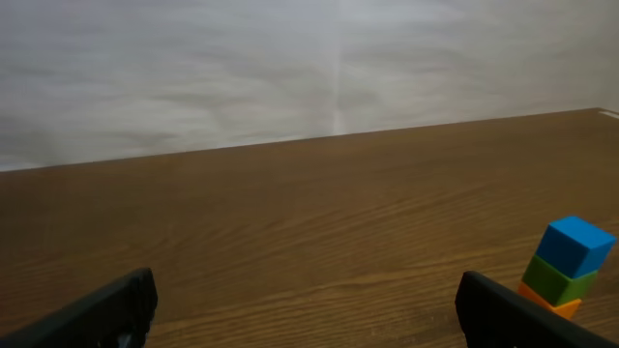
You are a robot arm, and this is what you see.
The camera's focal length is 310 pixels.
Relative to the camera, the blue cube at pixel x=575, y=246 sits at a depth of 9.0 in.
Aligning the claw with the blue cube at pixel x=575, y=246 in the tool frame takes 7.6 in right and 2.9 in down.
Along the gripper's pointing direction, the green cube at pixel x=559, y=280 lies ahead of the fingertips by 4.7 in.
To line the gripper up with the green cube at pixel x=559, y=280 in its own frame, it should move 7.5 in right and 4.2 in down.
